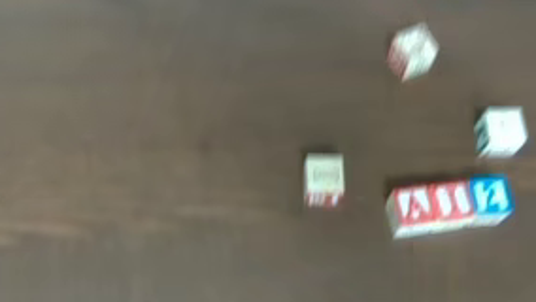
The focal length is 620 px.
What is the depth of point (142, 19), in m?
0.593
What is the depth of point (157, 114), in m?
0.547
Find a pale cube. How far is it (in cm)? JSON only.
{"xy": [412, 46], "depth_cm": 54.5}
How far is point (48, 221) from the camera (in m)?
0.501
